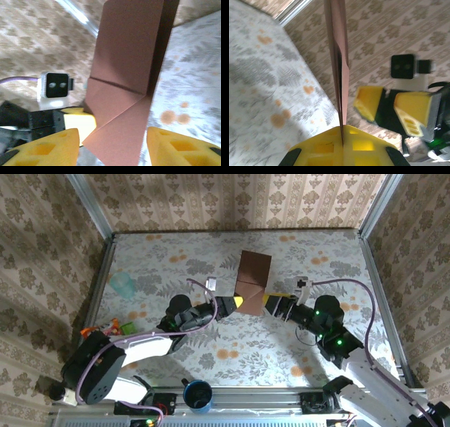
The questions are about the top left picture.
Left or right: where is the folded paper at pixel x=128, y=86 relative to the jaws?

Right.

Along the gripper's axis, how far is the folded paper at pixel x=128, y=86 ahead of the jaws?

1.8 in.

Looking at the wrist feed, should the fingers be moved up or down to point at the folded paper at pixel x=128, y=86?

Up.

